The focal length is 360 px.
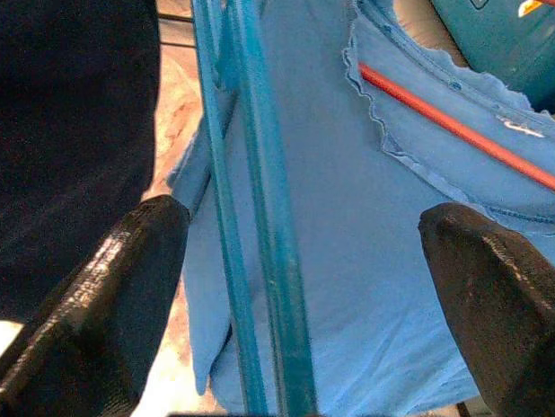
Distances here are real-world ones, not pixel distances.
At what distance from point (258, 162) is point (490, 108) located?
0.678 ft

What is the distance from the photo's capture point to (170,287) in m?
0.09

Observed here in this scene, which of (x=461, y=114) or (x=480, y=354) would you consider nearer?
(x=480, y=354)

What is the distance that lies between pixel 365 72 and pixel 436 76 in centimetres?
4.3

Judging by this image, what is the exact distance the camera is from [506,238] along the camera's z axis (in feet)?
0.24

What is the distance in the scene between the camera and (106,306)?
0.201 feet

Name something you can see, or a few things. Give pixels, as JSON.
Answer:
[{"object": "blue hanger", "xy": [257, 172]}]

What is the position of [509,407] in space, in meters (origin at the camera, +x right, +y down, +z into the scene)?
(0.044, 0.038, 0.069)

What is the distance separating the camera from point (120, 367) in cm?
6.5

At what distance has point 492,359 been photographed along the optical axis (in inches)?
2.89

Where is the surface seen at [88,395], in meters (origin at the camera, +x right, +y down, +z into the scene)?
(-0.032, 0.032, 0.061)

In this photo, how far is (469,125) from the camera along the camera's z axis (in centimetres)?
22.6

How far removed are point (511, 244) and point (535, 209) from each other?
7.37 inches

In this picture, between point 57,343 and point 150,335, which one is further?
point 150,335

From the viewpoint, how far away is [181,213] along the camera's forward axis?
0.329 ft

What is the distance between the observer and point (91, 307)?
0.06 m

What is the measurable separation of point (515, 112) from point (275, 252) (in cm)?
22.1

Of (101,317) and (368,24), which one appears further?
(368,24)
